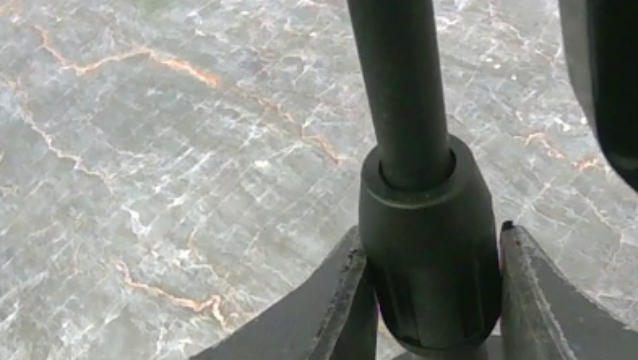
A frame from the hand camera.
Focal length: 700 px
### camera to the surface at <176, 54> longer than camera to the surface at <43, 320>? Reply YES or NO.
YES.

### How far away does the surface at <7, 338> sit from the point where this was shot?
13.1 inches.

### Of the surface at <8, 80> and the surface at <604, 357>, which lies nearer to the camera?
The surface at <604, 357>.

